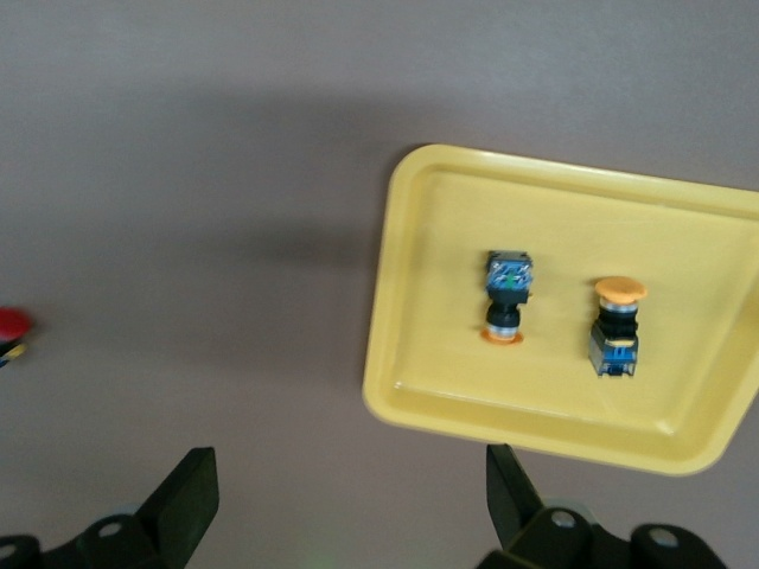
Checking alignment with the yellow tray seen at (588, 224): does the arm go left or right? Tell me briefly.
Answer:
Right, judging by the image.
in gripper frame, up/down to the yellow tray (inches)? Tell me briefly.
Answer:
You need 3.4 in up.
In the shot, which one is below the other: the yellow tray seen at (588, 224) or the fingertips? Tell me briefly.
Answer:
In the shot, the fingertips are below the yellow tray seen at (588, 224).
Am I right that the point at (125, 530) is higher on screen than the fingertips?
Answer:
No.
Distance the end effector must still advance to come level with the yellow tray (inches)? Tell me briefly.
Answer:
8.8 in.
